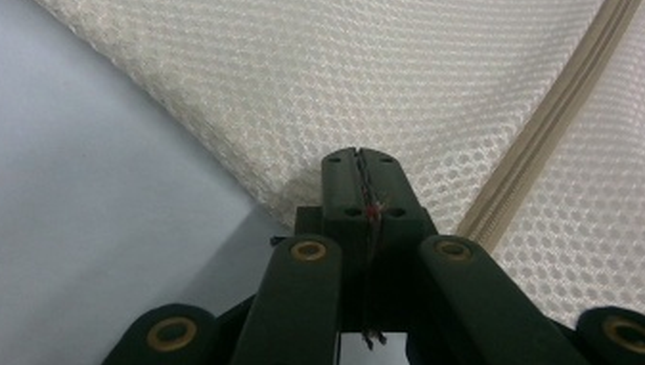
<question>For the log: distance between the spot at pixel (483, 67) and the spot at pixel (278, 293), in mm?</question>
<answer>Just about 115 millimetres.</answer>
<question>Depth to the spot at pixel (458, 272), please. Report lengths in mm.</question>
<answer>Approximately 65 millimetres.</answer>
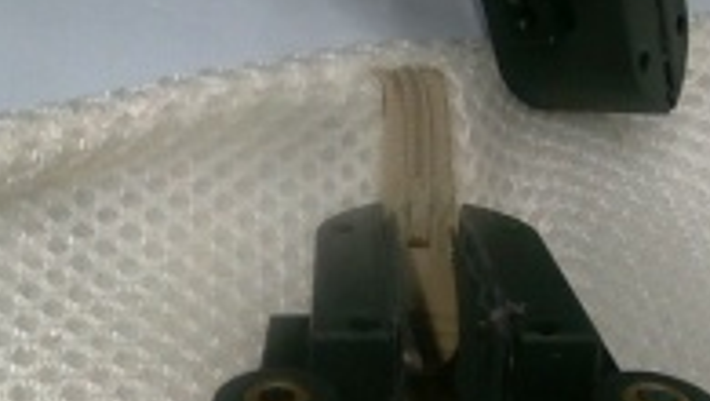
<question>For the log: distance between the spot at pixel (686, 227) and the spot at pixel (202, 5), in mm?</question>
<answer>Just about 91 millimetres.</answer>
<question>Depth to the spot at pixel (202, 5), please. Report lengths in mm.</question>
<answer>Approximately 143 millimetres.</answer>
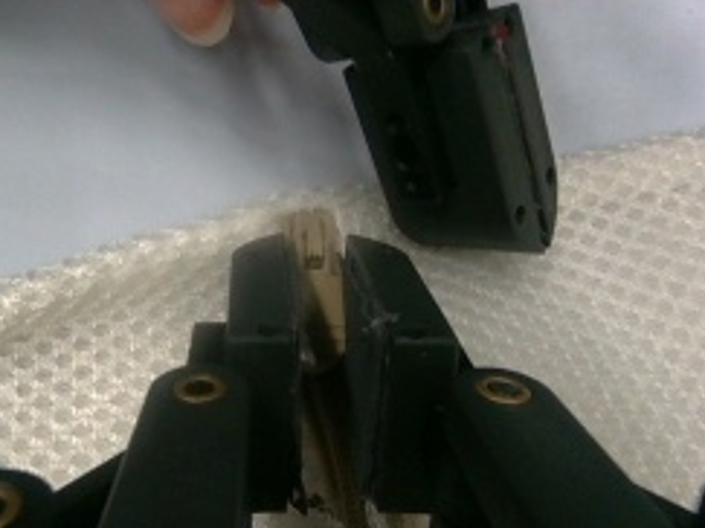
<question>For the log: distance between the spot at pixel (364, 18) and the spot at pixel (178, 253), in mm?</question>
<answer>Just about 51 millimetres.</answer>
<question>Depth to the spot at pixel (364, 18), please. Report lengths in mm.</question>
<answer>Approximately 85 millimetres.</answer>
